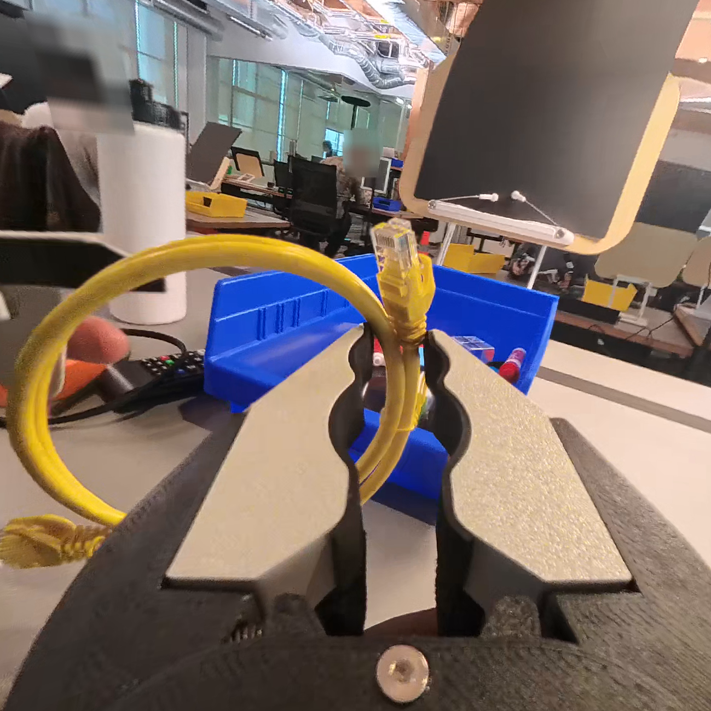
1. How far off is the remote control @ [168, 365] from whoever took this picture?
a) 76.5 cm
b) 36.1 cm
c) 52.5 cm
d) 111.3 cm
b)
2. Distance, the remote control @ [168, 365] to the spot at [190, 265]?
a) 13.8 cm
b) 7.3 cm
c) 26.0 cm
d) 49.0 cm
c)
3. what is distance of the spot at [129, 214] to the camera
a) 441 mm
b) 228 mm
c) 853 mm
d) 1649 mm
a)
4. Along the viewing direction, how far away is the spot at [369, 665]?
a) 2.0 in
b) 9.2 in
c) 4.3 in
a)
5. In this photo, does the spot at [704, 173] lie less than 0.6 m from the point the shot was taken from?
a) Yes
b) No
b)
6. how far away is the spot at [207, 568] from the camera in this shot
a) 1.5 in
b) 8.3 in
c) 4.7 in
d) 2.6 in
d)
